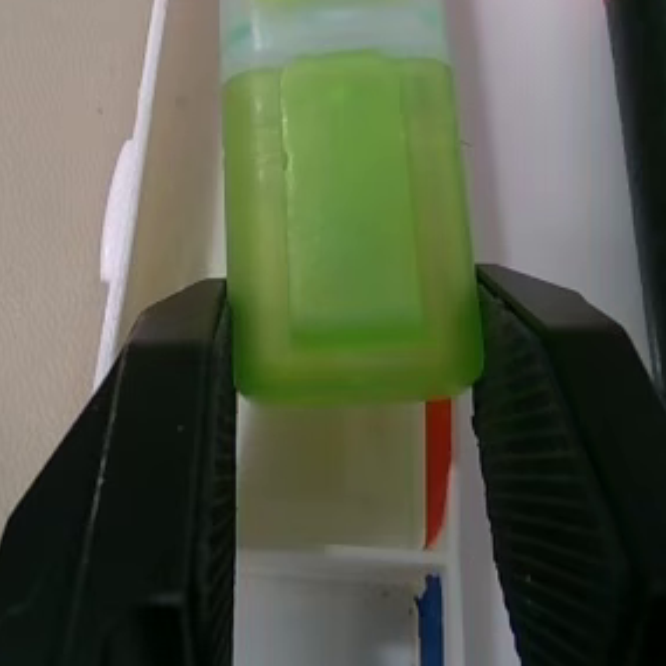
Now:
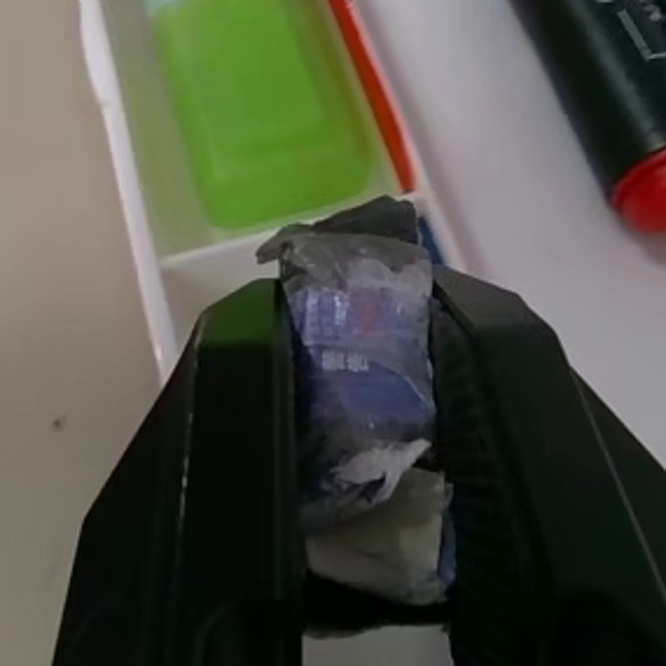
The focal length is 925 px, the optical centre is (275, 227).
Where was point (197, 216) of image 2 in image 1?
hidden
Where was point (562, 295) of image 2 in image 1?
out of view
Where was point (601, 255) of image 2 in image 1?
out of view
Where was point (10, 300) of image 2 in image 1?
out of view
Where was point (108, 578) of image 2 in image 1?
on the gripper
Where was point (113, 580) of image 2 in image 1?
on the gripper
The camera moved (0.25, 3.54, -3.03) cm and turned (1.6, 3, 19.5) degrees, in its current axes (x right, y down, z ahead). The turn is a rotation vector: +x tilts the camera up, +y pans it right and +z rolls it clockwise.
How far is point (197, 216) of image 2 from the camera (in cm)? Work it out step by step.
Same point in image 1: hidden, so can't triangulate
Estimated depth ≈ 14.0 cm
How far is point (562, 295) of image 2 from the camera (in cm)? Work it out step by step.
Same point in image 1: out of view, so can't triangulate
Estimated depth ≈ 13.3 cm
